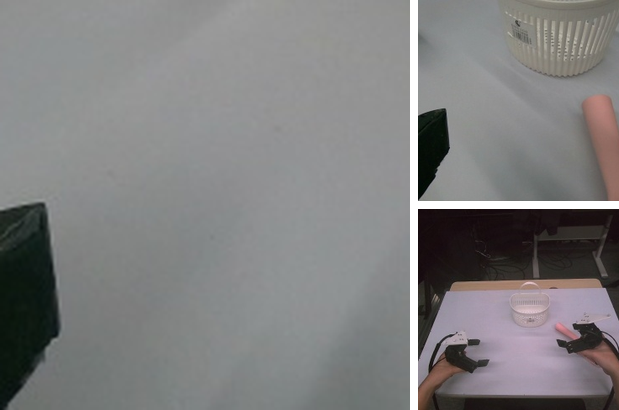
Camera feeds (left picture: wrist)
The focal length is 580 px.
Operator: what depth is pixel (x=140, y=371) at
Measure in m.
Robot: 0.156m
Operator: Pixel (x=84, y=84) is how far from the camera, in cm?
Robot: 21.9cm
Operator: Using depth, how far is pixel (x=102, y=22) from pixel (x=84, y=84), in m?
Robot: 0.037m
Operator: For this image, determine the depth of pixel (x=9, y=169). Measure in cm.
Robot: 19.5cm
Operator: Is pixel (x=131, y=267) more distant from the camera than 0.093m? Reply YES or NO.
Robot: YES
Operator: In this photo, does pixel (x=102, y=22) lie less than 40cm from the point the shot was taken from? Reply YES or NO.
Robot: YES
